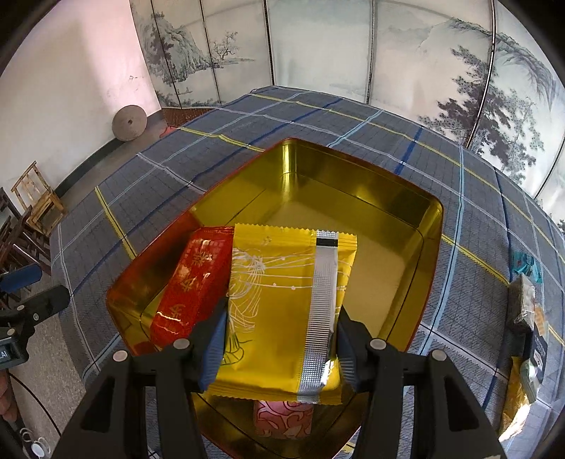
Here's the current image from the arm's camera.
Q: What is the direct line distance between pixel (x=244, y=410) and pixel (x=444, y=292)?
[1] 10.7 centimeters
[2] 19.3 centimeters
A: 2
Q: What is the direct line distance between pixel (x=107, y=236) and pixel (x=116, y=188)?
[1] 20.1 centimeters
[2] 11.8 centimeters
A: 2
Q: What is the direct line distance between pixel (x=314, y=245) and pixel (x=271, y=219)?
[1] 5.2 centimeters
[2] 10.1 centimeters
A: 2
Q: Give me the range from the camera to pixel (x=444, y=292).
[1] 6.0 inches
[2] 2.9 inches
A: 1
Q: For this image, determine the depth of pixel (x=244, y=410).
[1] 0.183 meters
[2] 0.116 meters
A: 2
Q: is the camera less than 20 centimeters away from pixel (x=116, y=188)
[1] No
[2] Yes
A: 1
